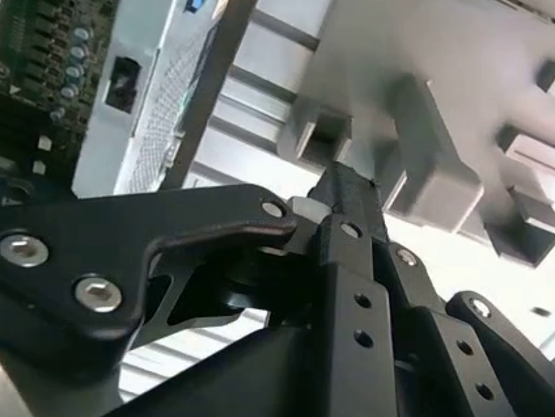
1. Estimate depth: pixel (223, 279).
0.112 m
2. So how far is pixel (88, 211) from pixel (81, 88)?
0.286 m
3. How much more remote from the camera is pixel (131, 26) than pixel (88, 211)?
0.085 m
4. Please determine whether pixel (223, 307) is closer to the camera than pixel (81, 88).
yes
